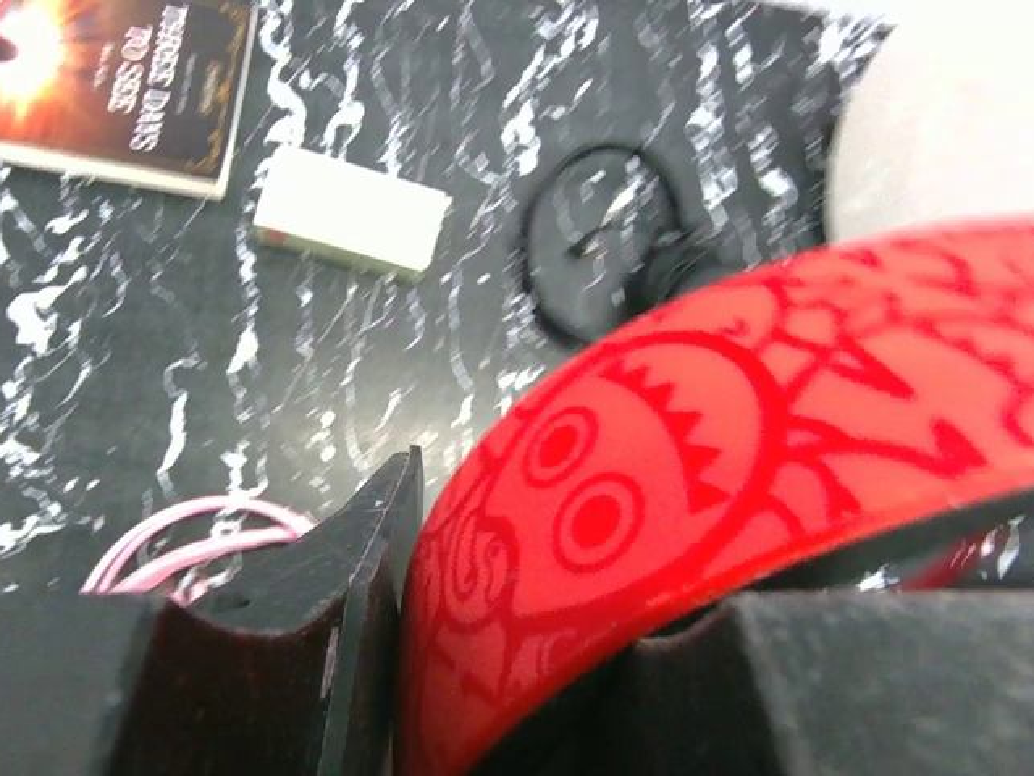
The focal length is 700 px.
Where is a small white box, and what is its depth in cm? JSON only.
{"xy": [351, 210], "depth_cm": 44.5}
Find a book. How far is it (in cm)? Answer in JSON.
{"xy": [63, 81], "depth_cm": 43.8}
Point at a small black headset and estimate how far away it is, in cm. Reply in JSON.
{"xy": [656, 275], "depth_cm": 48.3}
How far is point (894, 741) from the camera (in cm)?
3.5
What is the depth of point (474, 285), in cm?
49.2
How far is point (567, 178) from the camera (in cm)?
52.5
